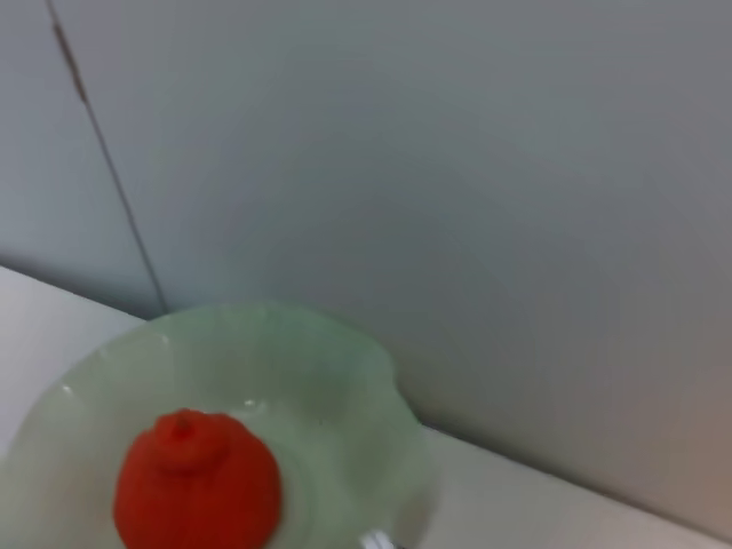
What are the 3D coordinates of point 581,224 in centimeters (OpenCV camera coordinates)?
(9.0, -2.2, 30.1)

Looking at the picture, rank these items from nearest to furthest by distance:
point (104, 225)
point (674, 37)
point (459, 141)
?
point (674, 37) < point (459, 141) < point (104, 225)

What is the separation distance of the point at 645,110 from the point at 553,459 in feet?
0.743

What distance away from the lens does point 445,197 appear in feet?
1.071

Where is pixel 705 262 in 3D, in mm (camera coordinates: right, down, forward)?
(135, -6, 286)

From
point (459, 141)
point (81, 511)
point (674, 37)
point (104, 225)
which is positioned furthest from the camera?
point (104, 225)

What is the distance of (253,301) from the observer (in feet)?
1.430

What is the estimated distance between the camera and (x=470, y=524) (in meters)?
0.374

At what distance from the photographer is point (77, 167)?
0.445 m

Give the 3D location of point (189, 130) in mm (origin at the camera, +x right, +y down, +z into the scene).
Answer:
(-100, -79, 378)

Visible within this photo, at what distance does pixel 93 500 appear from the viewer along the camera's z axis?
1.221ft

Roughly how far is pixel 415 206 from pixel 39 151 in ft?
0.875

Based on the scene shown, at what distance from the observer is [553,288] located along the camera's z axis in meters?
0.331

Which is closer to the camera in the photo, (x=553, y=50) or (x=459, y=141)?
(x=553, y=50)

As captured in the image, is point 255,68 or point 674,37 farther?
point 255,68

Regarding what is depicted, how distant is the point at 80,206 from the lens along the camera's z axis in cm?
47.2

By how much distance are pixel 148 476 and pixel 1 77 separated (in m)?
0.259

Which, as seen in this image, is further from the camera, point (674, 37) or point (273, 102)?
point (273, 102)

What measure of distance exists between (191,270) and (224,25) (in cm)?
18.7

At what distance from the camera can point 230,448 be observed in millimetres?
347

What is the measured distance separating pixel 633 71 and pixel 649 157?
3.5 cm

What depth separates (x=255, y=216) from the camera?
0.398 m

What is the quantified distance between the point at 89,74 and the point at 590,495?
36.0cm
